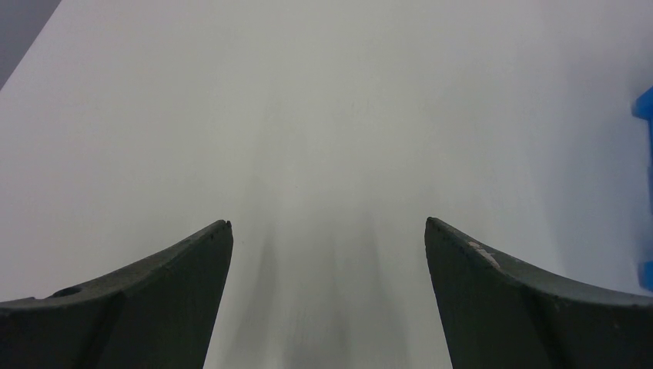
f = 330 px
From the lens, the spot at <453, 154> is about 238 millimeters away.
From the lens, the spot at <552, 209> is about 219 millimeters away.
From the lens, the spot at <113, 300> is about 67 millimeters away.
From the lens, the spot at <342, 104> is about 257 millimeters away.
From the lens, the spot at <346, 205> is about 220 millimeters away.
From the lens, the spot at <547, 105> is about 257 millimeters away.
